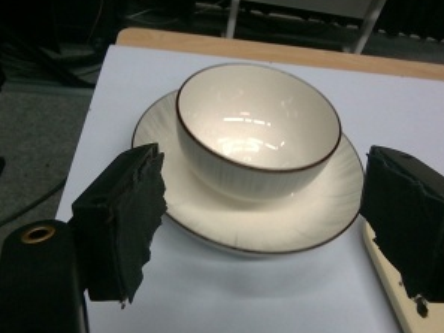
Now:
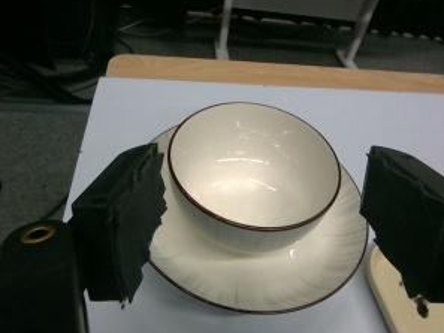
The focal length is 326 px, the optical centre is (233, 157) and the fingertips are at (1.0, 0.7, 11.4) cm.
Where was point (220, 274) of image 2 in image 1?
[221, 222]
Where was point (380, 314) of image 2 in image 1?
[375, 274]
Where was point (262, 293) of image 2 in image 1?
[260, 240]
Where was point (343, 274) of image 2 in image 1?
[338, 226]
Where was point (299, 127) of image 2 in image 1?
[303, 90]
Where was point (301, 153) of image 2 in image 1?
[303, 115]
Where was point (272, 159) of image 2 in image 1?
[275, 120]
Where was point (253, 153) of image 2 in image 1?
[257, 114]
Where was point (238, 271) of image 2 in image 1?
[238, 220]
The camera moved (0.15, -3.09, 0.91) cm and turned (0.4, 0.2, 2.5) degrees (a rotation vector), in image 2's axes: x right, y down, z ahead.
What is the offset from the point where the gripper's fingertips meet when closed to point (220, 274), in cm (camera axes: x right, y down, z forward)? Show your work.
In image 1: (221, 222)
Lens distortion: small
With the camera's turn undone = (221, 222) rotated by (-0.4, -0.2, -2.5) degrees = (223, 225)
Disparity in y = 225 - 274 = -49 px
Pixels from centre = 225 - 157 = 68 px
Depth = (focal length * move down - pixels from centre * move ahead) / disparity = (326 * (-3.09) - 68 * 0.91) / (-49) = (-1007.34 - 61.88) / (-49) = -1069.22 / (-49) = 21.8 cm
Right of the camera = (x - centre x) * depth / focal length = (220 - 233) * 21.8 / 326 = -0.9 cm
Down from the camera = (y - centre y) * depth / focal length = (274 - 157) * 21.8 / 326 = 7.8 cm
From the fingertips = (right, down, depth) - fingertips = (-0.9, 7.8, 21.8) - (1.0, 0.7, 11.4) = (-1.9, 7.1, 10.4) cm
Would closing now pinch that exact spot? no
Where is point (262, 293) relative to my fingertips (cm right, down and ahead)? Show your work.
In image 1: (260, 240)
Lens distortion: small
With the camera's turn undone = (260, 240) rotated by (-0.4, -0.2, -2.5) degrees = (263, 241)
Disparity in y = 241 - 293 = -52 px
Pixels from centre = 241 - 157 = 84 px
Depth = (focal length * move down - pixels from centre * move ahead) / disparity = (326 * (-3.09) - 84 * 0.91) / (-52) = (-1007.34 - 76.44) / (-52) = -1083.78 / (-52) = 20.8 cm
Right of the camera = (x - centre x) * depth / focal length = (262 - 233) * 20.8 / 326 = 1.9 cm
Down from the camera = (y - centre y) * depth / focal length = (293 - 157) * 20.8 / 326 = 8.7 cm
From the fingertips = (right, down, depth) - fingertips = (1.9, 8.7, 20.8) - (1.0, 0.7, 11.4) = (0.9, 8.0, 9.4) cm
Would closing now pinch that exact spot? no
